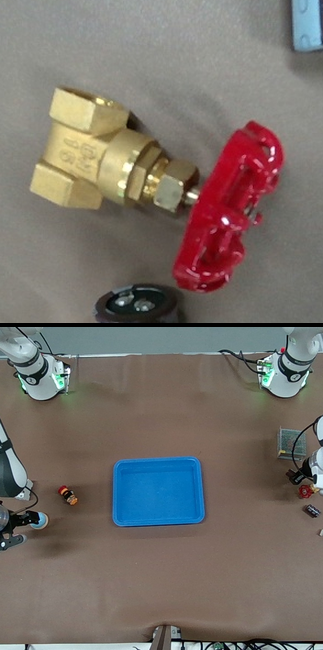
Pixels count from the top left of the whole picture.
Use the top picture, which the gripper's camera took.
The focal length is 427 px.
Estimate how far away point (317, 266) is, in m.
0.15
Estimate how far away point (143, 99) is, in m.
0.14
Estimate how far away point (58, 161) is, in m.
0.13
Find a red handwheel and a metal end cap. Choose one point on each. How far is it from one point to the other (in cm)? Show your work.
Red handwheel: pixel (216, 220), depth ≈ 10.5 cm
Metal end cap: pixel (137, 301), depth ≈ 15.1 cm
Offset across the image ≈ 3.6 cm
Depth offset = 15.1 - 10.5 = 4.6 cm
Total distance = √(offset across the image² + depth offset²) = √(3.6² + 4.6²) = 5.8 cm
